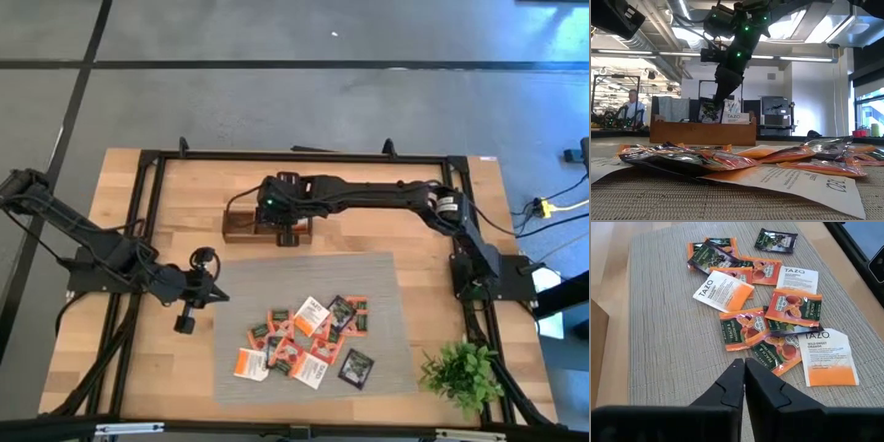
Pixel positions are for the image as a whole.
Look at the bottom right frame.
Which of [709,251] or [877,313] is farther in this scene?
[709,251]

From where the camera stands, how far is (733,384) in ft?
0.24

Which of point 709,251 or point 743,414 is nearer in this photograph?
point 743,414

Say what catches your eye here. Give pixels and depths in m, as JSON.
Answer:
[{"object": "plain white sachet", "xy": [798, 279], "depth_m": 0.328}, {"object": "white-and-orange square paper sachet", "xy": [723, 291], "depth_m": 0.324}]

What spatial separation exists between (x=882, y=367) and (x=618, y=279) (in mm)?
440

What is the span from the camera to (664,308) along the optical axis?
1.045ft

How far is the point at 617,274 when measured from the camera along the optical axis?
14.35 inches

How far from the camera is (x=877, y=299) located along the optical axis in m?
0.31

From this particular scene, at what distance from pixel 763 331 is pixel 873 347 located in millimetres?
145

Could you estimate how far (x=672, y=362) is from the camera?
10.60 inches

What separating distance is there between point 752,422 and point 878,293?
32.2 centimetres

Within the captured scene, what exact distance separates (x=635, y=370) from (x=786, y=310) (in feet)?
0.76

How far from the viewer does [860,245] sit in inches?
14.35

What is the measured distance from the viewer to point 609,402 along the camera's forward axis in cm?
24.4

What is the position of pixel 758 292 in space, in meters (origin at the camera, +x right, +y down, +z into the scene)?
(0.034, -0.064, 0.325)

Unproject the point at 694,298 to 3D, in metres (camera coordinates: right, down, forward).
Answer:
(-0.072, -0.055, 0.327)

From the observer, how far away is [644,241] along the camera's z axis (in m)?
0.41

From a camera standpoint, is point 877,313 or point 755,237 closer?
point 877,313
